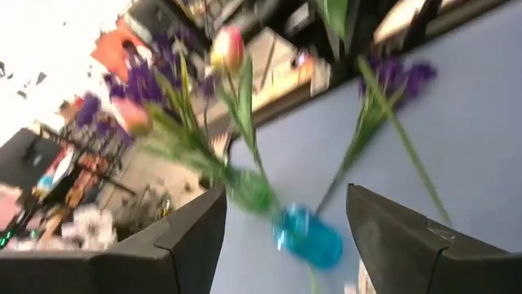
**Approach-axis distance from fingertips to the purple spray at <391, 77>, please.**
approximately 35.9 cm

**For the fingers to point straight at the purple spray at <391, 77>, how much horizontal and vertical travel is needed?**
right by 20.4 cm and up by 1.8 cm

